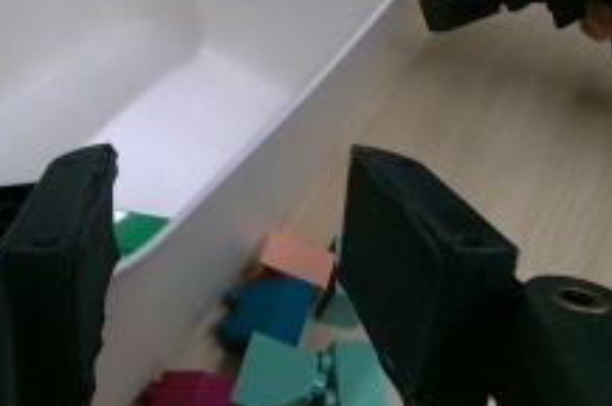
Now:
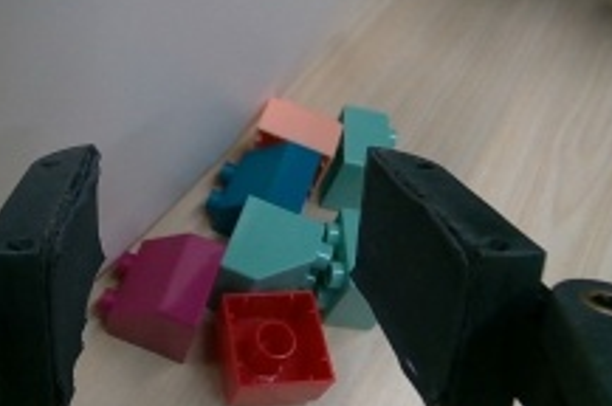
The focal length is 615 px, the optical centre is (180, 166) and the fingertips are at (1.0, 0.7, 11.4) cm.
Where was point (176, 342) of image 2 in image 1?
out of view
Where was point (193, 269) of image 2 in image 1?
[208, 397]
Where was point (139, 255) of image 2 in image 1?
[162, 383]
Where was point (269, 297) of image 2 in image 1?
out of view
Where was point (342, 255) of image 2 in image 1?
[334, 382]
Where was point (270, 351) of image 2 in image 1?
out of view
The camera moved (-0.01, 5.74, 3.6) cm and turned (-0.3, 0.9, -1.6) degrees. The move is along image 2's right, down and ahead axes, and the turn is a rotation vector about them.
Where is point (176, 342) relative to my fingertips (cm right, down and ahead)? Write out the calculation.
Match in image 1: out of view, so can't triangulate
Estimated depth ≈ 19.9 cm
Right of the camera = (x - centre x) × depth / focal length = (176 - 180) × 19.9 / 615 = -0.1 cm
Down from the camera = (y - centre y) × depth / focal length = (342 - 166) × 19.9 / 615 = 5.7 cm
From the fingertips = (right, down, depth) - fingertips = (-0.1, 5.7, 19.9) - (1.0, 0.7, 11.4) = (-1.1, 5.0, 8.5) cm
Between the fingers? no
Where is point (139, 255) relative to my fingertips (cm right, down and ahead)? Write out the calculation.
Match in image 1: (162, 383)
Lens distortion: small
With the camera's turn undone = (162, 383) rotated by (0.3, -0.9, 1.6) degrees = (146, 379)
Parallax in y = 379 - 255 = 124 px
Pixels from centre = 379 - 166 = 213 px
Depth = (focal length × move down - pixels from centre × move ahead) / parallax = (615 × 5.74 - 213 × 3.6) / 124 = (3530.1 - 766.8) / 124 = 2763.3 / 124 = 22.3 cm
Right of the camera = (x - centre x) × depth / focal length = (139 - 180) × 22.3 / 615 = -1.5 cm
Down from the camera = (y - centre y) × depth / focal length = (255 - 166) × 22.3 / 615 = 3.2 cm
From the fingertips = (right, down, depth) - fingertips = (-1.5, 3.2, 22.3) - (1.0, 0.7, 11.4) = (-2.5, 2.5, 10.9) cm
Between the fingers? no
